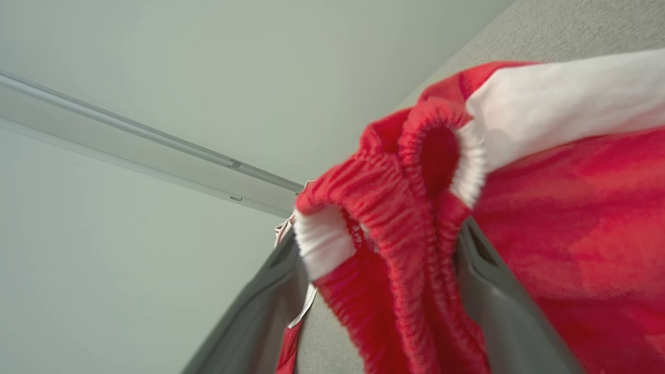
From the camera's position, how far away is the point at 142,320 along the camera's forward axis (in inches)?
35.79

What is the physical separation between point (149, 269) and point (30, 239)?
0.282 meters

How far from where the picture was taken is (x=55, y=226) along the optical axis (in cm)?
91.0

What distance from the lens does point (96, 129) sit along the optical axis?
40.49 inches

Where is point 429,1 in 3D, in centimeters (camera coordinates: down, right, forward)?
(-31.8, 16.6, 55.5)

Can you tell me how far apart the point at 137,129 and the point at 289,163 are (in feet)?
1.439

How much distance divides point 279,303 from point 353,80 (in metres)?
0.708

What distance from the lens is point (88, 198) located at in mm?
957

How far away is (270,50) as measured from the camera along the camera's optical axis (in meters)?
0.712

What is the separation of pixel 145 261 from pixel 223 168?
0.350m

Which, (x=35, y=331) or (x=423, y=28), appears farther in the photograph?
(x=35, y=331)

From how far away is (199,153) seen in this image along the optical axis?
1.077 m

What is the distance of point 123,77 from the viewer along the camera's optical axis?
0.862 m

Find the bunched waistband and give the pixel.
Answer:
(412, 224)

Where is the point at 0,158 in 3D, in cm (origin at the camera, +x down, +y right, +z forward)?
(-7.2, -84.6, 90.5)

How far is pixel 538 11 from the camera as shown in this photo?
0.239 meters

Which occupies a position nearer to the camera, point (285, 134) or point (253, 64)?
point (253, 64)

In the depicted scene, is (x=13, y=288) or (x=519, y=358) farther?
(x=13, y=288)
